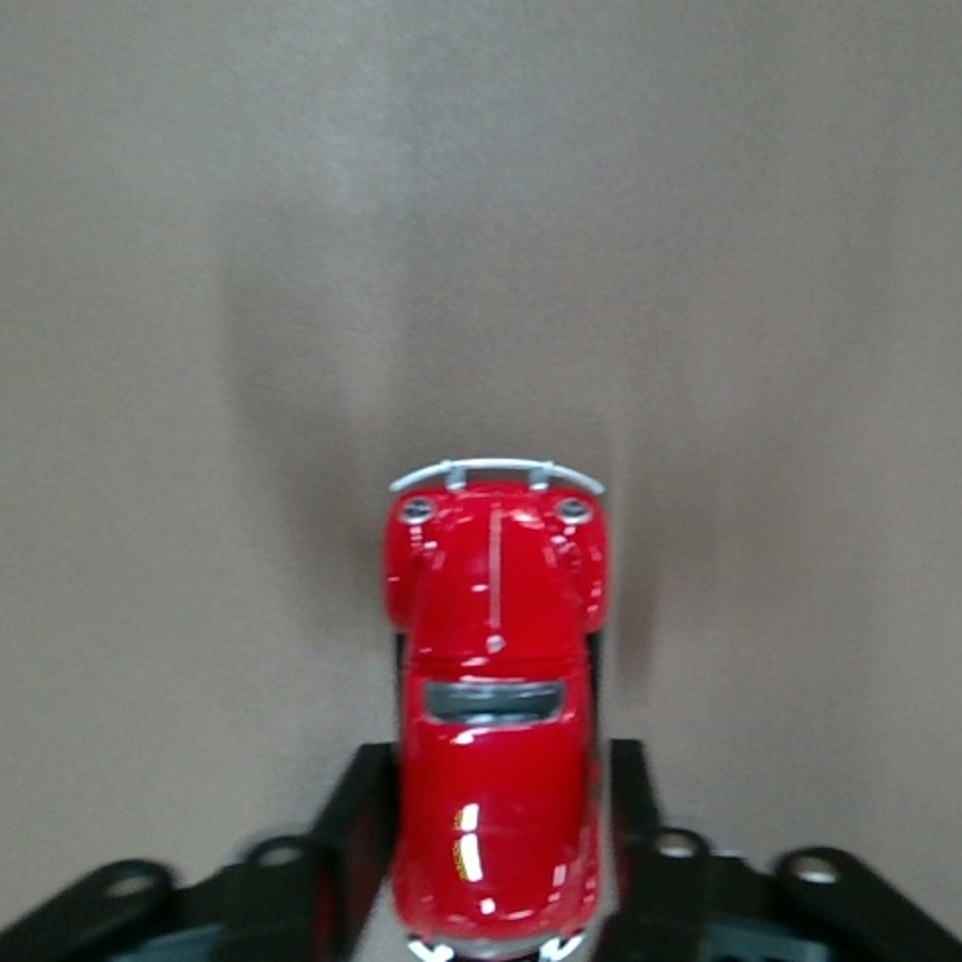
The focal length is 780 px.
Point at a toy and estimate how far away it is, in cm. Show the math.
Pixel: (496, 562)
Edge pixels: (401, 710), (596, 710)
Apparent size = 596 - 401 = 195 px
Physical size: about 3.6 cm
Depth = focal length * physical size / apparent size = 780 * 3.6 / 195 = 14.4 cm
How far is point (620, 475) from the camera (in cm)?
17.1
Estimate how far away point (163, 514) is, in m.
0.165
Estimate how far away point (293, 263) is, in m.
0.159
